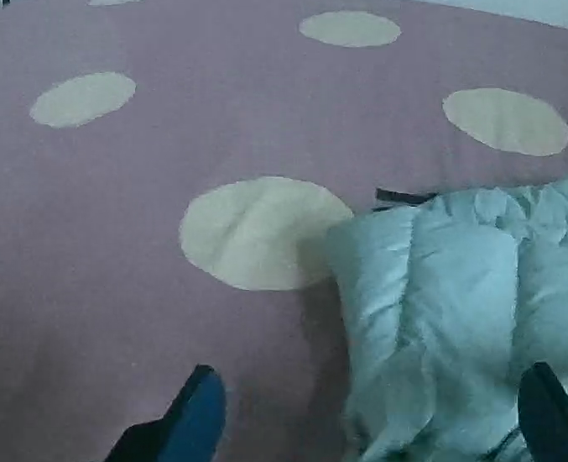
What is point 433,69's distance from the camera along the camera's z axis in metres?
0.454

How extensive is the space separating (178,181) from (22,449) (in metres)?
0.197

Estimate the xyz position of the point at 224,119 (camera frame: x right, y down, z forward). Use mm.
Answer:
(-48, -86, 396)

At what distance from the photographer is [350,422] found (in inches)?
7.41

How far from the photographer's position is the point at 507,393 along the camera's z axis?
0.575 ft

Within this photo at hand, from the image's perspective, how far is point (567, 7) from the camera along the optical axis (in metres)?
0.540

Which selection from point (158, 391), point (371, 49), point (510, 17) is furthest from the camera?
point (510, 17)

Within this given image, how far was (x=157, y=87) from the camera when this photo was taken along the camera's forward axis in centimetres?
44.6

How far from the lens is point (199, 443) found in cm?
9.6

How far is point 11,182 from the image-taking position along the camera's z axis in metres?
0.353

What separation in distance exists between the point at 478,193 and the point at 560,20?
1.455 ft

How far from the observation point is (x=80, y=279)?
10.96 inches

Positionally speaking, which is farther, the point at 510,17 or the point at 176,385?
the point at 510,17

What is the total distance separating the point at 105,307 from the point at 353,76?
0.298 metres

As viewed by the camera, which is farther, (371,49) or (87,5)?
(87,5)

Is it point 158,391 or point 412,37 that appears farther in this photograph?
point 412,37

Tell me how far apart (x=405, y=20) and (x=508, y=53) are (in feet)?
0.421

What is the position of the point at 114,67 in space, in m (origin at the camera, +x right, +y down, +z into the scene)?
(-0.176, -0.164, 0.489)

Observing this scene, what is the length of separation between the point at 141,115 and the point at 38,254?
0.525ft

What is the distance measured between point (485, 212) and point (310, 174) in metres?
0.122

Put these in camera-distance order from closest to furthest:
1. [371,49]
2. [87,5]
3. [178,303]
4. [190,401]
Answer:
[190,401] → [178,303] → [371,49] → [87,5]

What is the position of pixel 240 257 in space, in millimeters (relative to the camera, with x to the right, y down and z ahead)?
(-24, 14, 286)

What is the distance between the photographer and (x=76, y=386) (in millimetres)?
227
